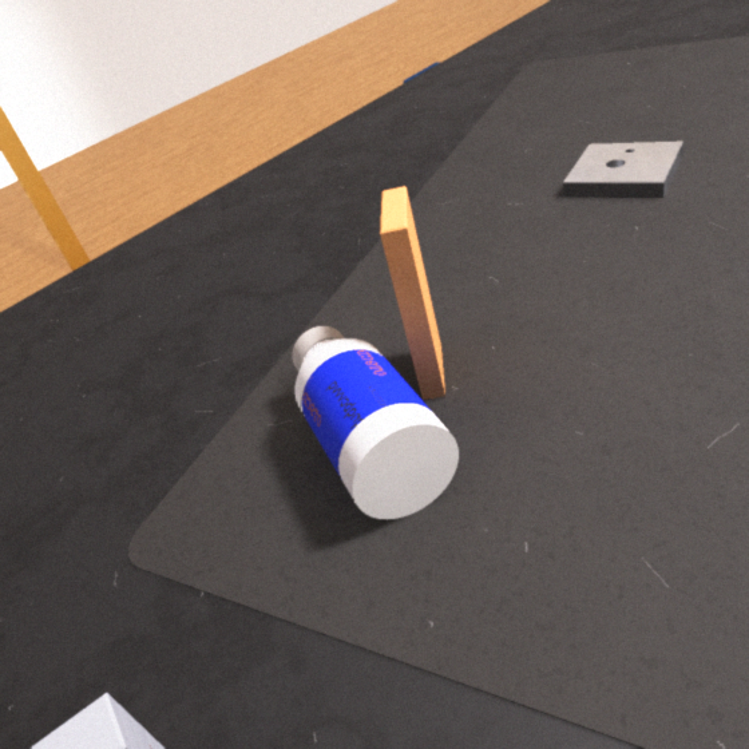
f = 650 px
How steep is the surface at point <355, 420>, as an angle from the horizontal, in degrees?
around 24°
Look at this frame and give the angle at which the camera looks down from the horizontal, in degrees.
around 37°
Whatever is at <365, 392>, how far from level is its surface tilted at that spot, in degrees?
around 1°
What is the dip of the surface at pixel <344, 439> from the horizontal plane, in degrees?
around 45°
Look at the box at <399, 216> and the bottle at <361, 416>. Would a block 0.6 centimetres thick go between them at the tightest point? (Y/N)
Y
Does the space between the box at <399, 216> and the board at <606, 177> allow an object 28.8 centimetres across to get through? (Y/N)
N
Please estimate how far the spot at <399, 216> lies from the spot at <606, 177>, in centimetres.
around 23.4 centimetres
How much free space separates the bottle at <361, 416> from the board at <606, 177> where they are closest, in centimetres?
around 21.9 centimetres
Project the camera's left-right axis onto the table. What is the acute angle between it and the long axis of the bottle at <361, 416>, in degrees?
around 66°
